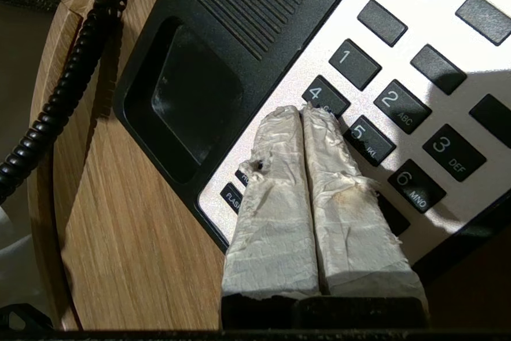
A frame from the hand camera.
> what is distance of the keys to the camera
approximately 114 millimeters
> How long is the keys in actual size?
approximately 15 millimeters
